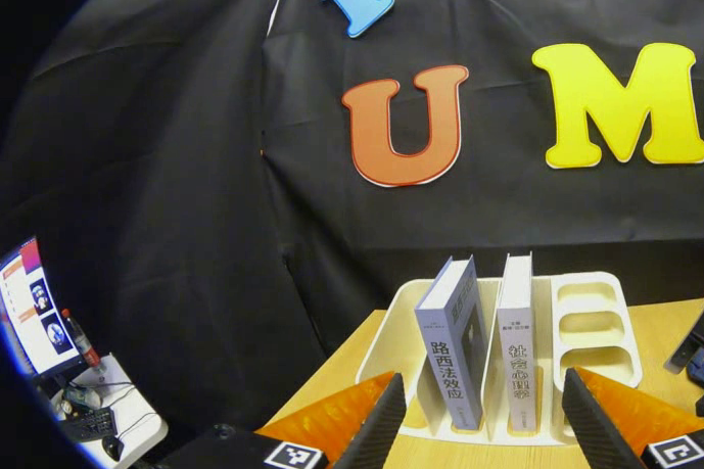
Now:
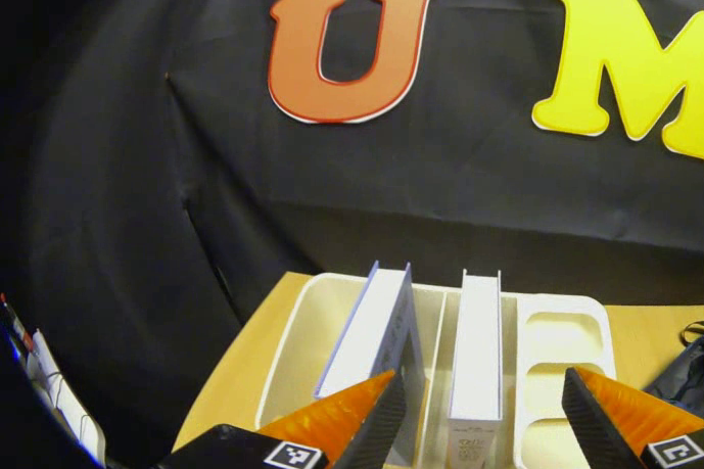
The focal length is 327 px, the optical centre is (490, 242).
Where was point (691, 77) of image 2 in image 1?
[652, 102]
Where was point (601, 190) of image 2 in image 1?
[610, 205]
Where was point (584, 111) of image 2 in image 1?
[582, 149]
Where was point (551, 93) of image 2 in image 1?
[555, 141]
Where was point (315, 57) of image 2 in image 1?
[385, 137]
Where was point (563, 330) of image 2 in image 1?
[589, 300]
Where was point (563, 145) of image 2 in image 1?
[573, 176]
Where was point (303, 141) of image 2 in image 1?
[385, 201]
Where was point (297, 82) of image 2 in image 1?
[376, 157]
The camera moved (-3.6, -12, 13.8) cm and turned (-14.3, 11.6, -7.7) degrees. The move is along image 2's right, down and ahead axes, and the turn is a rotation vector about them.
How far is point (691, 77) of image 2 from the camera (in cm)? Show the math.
Match in image 1: (652, 102)
Lens distortion: too large to triangulate
Depth by eye ≈ 34.7 cm
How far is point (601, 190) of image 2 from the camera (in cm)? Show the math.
Match in image 1: (610, 205)
Lens distortion: too large to triangulate
Depth by eye ≈ 45.9 cm
